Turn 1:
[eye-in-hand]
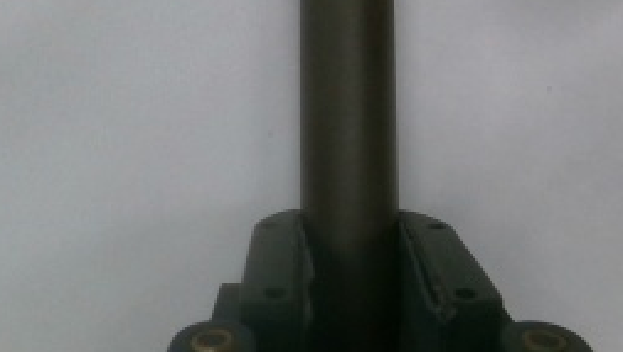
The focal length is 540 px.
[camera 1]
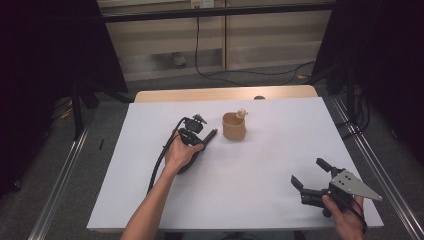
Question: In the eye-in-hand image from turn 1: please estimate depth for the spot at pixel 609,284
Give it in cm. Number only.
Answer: 11.5

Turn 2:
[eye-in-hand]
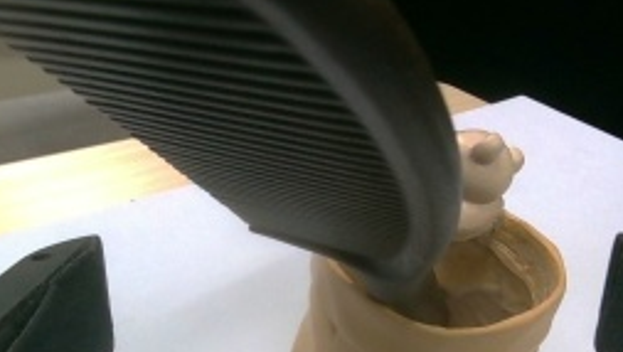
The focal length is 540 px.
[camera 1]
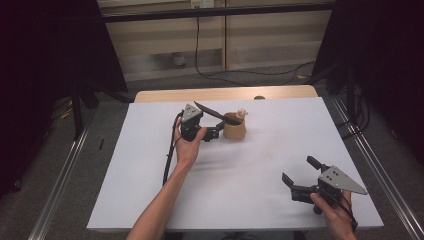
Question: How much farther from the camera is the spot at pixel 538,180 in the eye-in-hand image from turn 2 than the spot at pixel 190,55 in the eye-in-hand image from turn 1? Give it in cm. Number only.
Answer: 26.6

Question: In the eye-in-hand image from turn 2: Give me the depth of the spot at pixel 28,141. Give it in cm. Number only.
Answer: 149.4

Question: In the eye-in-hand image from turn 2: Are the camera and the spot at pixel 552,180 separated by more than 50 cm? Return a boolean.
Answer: false

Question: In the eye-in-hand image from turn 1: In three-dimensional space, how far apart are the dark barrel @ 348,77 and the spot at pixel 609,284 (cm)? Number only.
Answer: 7.6

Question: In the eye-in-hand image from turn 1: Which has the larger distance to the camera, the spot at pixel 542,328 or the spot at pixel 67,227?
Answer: spot at pixel 67,227

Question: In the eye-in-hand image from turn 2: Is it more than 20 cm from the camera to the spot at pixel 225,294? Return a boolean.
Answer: true

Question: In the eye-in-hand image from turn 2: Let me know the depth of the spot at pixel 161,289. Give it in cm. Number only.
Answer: 23.5

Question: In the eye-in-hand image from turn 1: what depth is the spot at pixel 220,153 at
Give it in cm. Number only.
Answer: 11.3

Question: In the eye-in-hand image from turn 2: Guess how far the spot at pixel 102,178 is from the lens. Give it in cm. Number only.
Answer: 33.7

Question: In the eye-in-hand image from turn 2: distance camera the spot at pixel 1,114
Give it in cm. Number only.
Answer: 144.4

